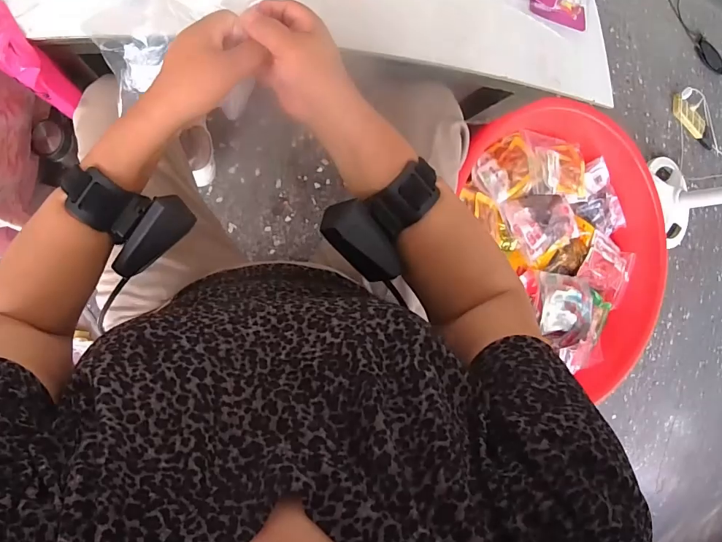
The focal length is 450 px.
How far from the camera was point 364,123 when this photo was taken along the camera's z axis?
12.47 inches

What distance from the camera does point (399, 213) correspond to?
0.332 metres

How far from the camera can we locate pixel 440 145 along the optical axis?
1.516 feet

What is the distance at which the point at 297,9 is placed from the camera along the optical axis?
30.3 cm

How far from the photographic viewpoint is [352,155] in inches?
12.83

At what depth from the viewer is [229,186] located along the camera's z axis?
841mm

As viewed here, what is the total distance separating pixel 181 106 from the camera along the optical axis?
27.6 cm

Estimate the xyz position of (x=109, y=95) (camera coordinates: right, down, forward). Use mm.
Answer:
(-248, -176, 373)

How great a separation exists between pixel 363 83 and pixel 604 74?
339 millimetres

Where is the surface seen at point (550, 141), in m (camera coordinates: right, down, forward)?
(0.431, -0.260, 0.894)

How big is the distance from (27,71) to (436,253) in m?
0.459

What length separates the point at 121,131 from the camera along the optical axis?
0.842ft

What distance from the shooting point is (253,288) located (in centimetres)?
34.8

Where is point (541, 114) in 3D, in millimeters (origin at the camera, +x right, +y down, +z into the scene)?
(411, -317, 881)

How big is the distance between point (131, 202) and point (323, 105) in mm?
157

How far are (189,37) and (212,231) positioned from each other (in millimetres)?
240
